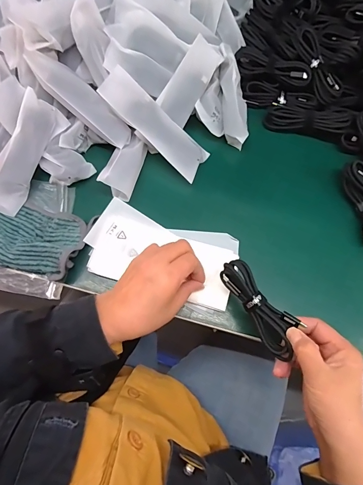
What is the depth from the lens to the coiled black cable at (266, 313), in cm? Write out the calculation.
Edge pixels: (220, 275), (293, 351)
Actual size across the line of sight ≈ 11.2 cm
Apparent size = √((293 − 220)² + (351 − 275)²) = 105 px
Focal length ≈ 310 px
Depth = focal length × actual size / apparent size = 310 × 11.2 / 105 = 33.1 cm
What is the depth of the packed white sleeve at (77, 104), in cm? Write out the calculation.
Edge pixels: (24, 50), (129, 141)
Actual size across the line of sight ≈ 17.4 cm
Apparent size = √((129 − 24)² + (141 − 50)²) = 139 px
Depth = focal length × actual size / apparent size = 310 × 17.4 / 139 = 38.8 cm
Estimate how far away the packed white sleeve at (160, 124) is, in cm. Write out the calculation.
Edge pixels: (106, 78), (197, 169)
Actual size across the line of sight ≈ 16.6 cm
Apparent size = √((197 − 106)² + (169 − 78)²) = 129 px
Depth = focal length × actual size / apparent size = 310 × 16.6 / 129 = 39.9 cm
